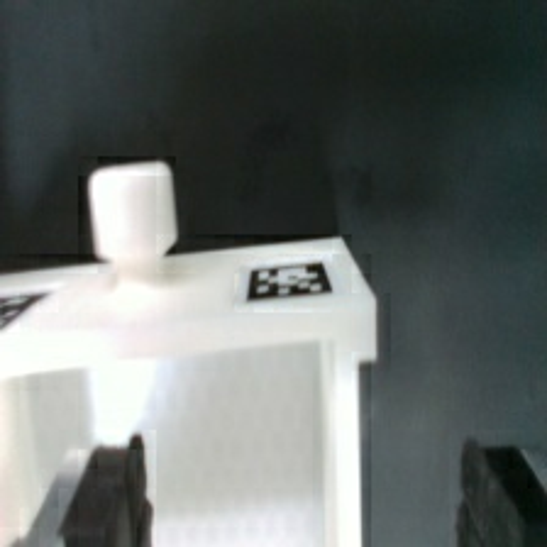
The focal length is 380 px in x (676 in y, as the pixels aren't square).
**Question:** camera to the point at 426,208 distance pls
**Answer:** Estimated at 121 mm.

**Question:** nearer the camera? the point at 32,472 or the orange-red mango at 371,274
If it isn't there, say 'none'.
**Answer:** none

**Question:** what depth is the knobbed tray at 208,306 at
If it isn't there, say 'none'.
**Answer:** 87 mm from the camera.

